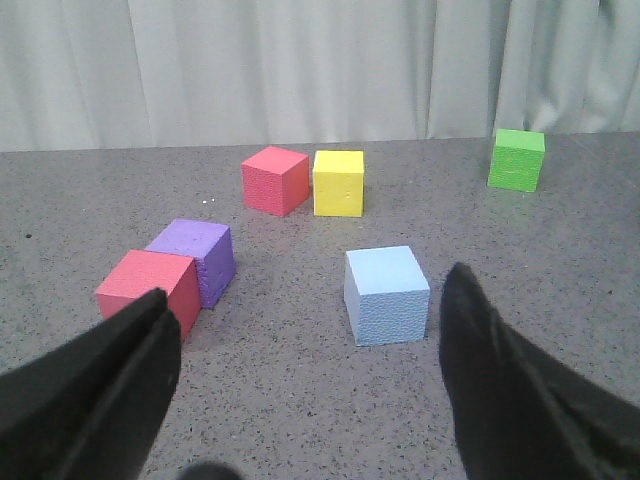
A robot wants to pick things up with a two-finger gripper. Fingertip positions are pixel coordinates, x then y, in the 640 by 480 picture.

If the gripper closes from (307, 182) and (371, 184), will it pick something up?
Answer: Yes

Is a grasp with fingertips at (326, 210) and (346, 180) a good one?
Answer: No

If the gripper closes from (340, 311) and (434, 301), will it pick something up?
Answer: Yes

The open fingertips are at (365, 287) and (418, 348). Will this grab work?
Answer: No

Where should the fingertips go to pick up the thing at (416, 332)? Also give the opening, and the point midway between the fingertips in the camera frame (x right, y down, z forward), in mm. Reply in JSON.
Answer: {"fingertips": [[337, 282], [434, 308]], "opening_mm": 90, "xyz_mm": [56, 68, 436]}

